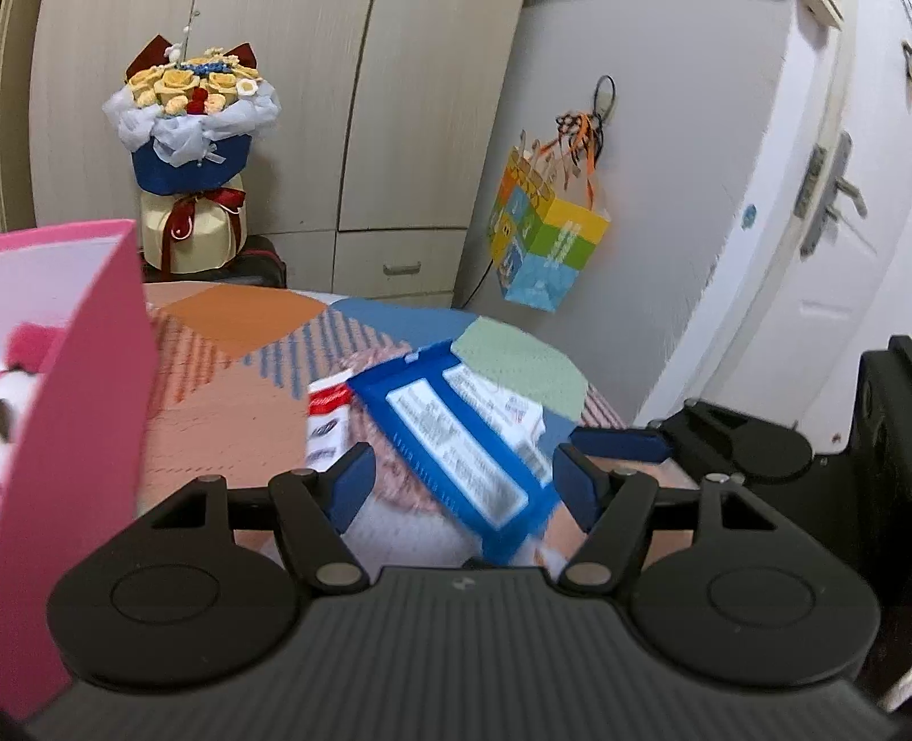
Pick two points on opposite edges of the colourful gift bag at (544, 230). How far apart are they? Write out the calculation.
Physical size ≈ 20.9 cm
Edges: (517, 303), (561, 185)
Apparent size = √((561 - 517)² + (303 - 185)²) = 126 px
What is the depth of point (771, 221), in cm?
47.1
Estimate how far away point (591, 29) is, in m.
0.620
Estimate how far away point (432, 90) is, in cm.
79.2
